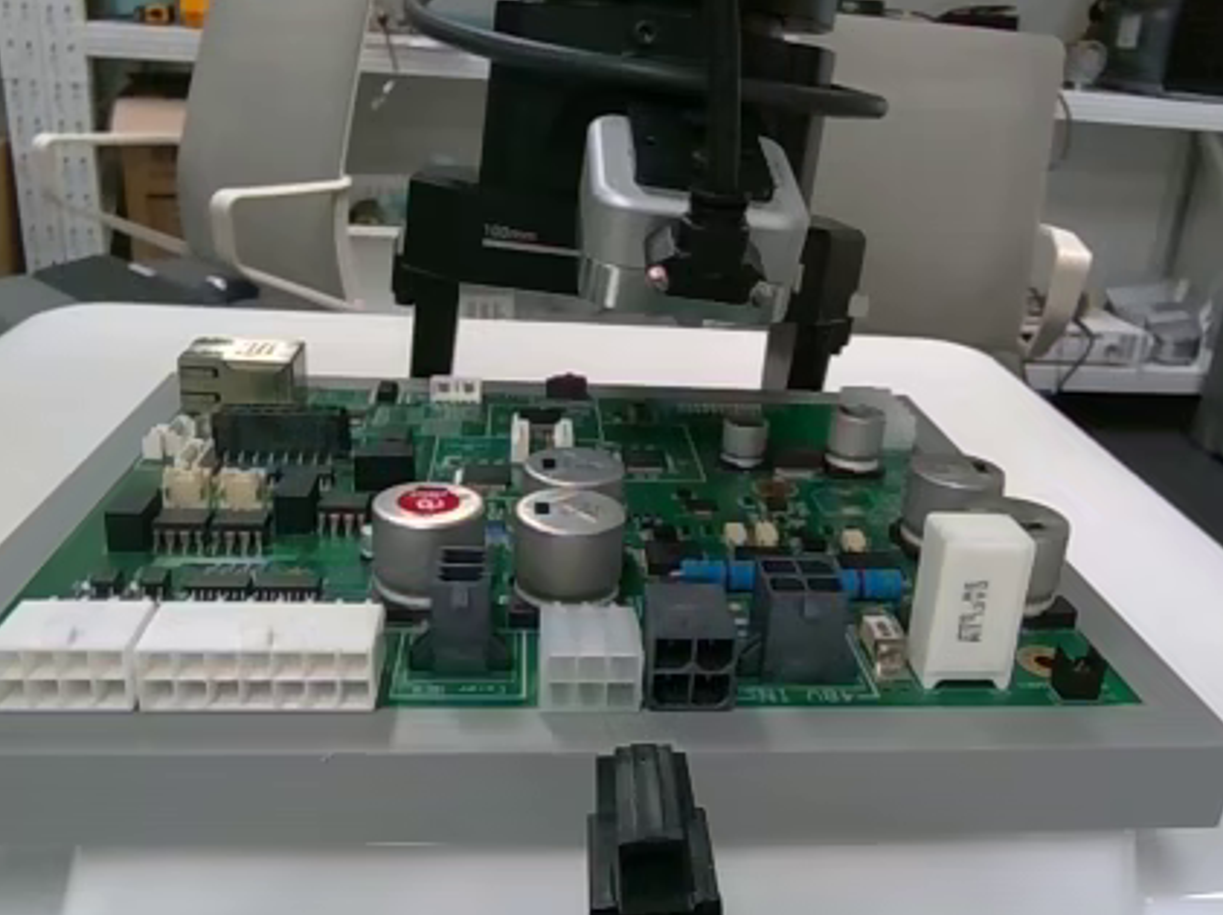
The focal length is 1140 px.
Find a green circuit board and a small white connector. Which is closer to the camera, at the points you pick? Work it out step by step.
Green circuit board: pixel (675, 469), depth: about 24.6 cm
Small white connector: pixel (582, 657), depth: about 16.0 cm
Comparison: 16.0 < 24.6
Answer: small white connector
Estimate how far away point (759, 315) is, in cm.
20.0
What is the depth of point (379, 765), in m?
0.15
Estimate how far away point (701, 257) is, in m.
0.19
